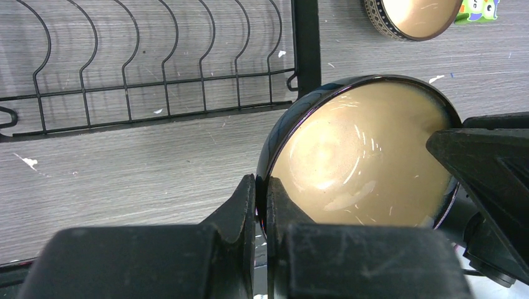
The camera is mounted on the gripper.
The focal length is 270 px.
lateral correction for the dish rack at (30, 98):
left by 0.20 m
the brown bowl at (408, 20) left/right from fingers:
right by 0.18 m
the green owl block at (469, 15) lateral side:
right
